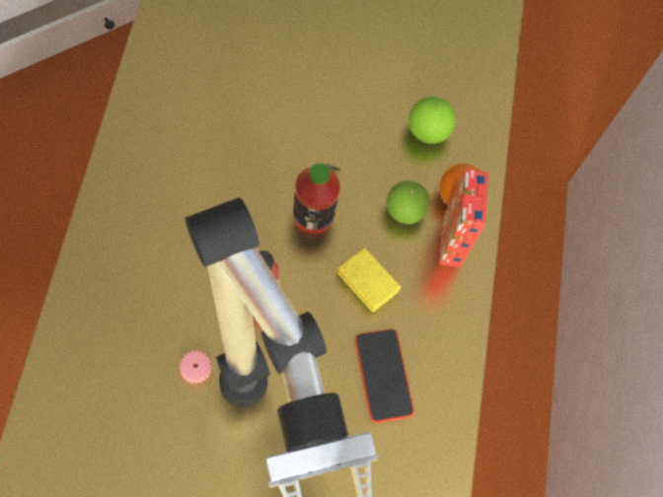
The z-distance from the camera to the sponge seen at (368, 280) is 5 feet.
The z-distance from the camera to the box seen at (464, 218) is 4 feet.
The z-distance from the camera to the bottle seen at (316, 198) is 5 feet.
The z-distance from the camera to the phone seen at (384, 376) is 5 feet.
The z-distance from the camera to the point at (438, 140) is 5 feet.
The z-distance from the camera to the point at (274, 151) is 5 feet.
